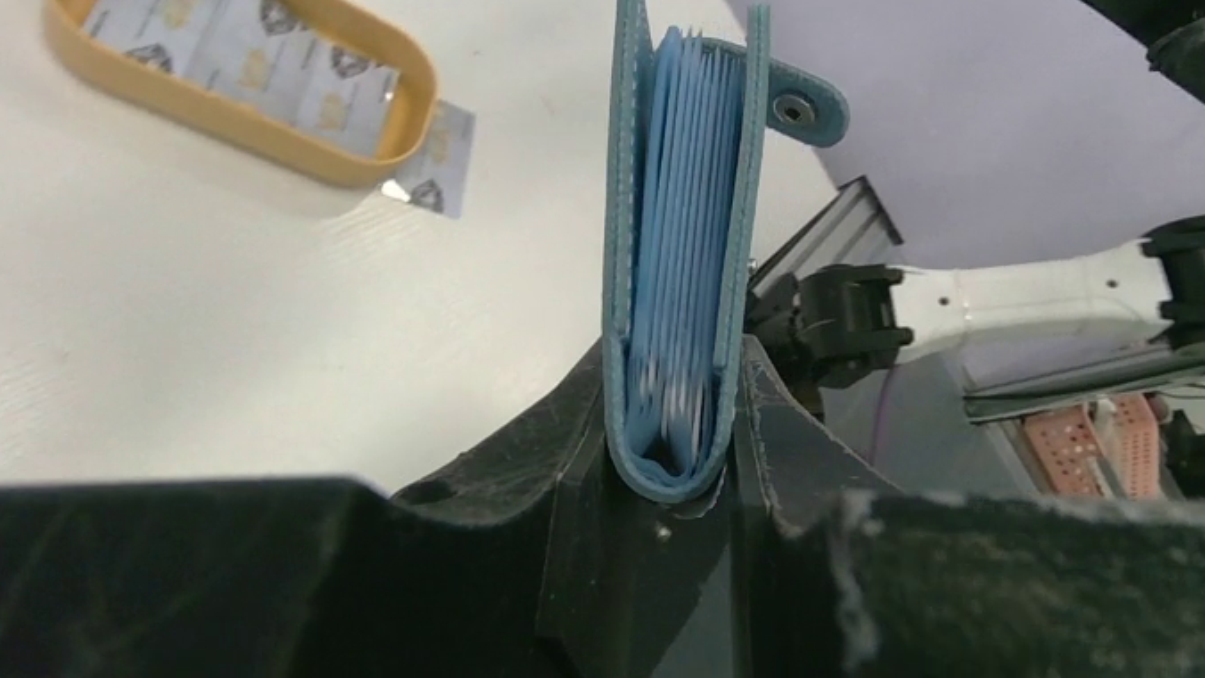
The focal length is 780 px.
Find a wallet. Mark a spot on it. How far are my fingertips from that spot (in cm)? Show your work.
Where the fingertips would meet: pixel (690, 344), depth ≈ 14.9 cm
Wallet: pixel (701, 90), depth ≈ 11.3 cm
Ahead = object depth - fingertip depth = 11.3 - 14.9 = -3.6 cm
Right of the fingertips ≈ 0.3 cm
Down from the fingertips ≈ -4.1 cm
Straight-line distance = sqrt(ahead^2 + right^2 + down^2) = sqrt((-3.6)^2 + 0.3^2 + (-4.1)^2) = 5.5 cm
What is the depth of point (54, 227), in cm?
36.7
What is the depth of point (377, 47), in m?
0.494
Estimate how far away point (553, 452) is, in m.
0.086
